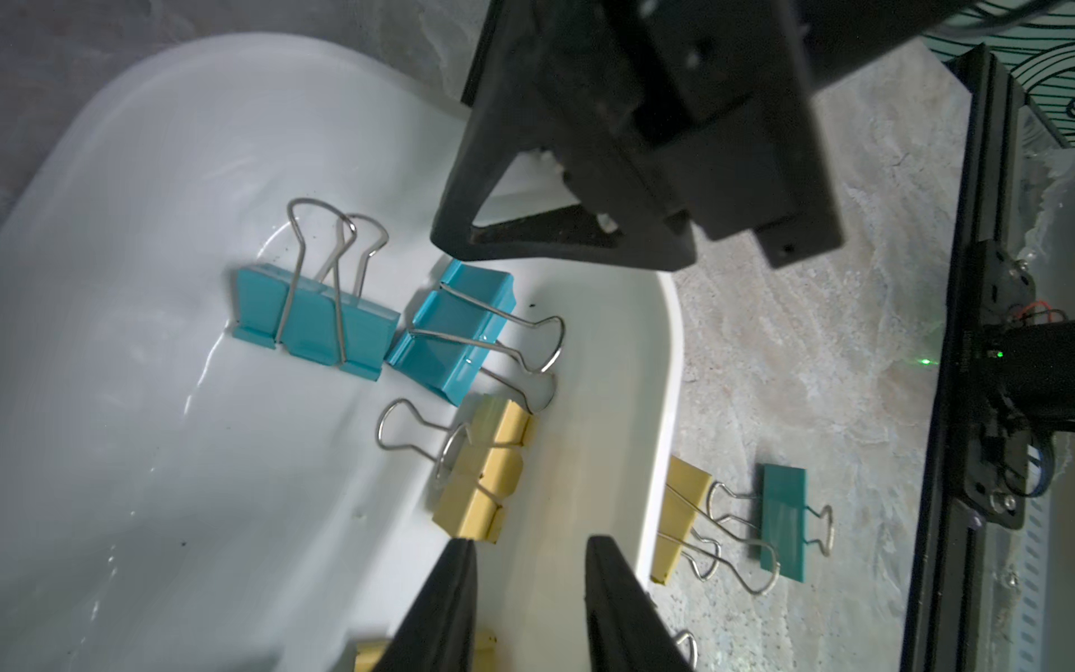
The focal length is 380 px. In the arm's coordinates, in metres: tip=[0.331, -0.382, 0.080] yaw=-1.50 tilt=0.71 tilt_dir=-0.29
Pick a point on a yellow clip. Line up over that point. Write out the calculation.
Yellow clip: at (484, 472)
Spot straight below the gripper: (490, 508)
Error right in the picture ≈ -0.003 m
Error up in the picture ≈ 0.013 m
Picture right, in the arm's axes = (cos(yaw), sin(yaw)) = (cos(-1.50), sin(-1.50)) = (0.071, -0.997)
Picture up, in the arm's axes = (-sin(yaw), cos(yaw)) = (0.997, 0.071)
Move = error right · picture right + error up · picture up = -0.003 · (0.071, -0.997) + 0.013 · (0.997, 0.071) = (0.013, 0.004) m
New position = tip + move = (0.331, -0.382) + (0.013, 0.004) = (0.344, -0.378) m
Distance to move = √(0.013² + 0.004²) = 0.014 m
Lined up to begin with (within 0.02 m)? 0.014 < 0.02, so yes
